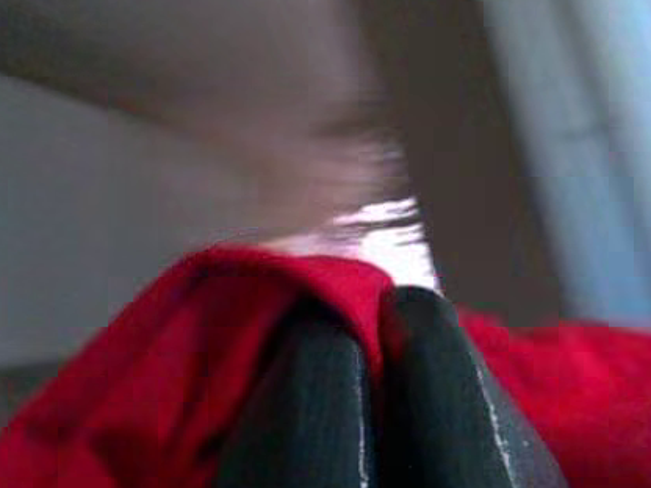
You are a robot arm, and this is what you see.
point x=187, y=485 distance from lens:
8.3 centimetres.
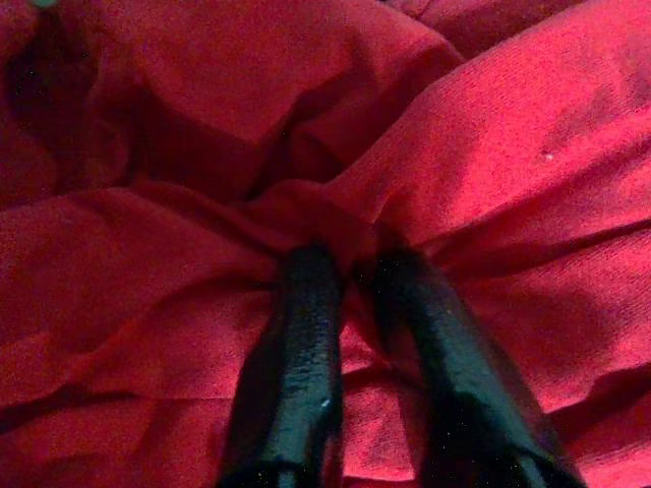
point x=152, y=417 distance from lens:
9.1 centimetres.
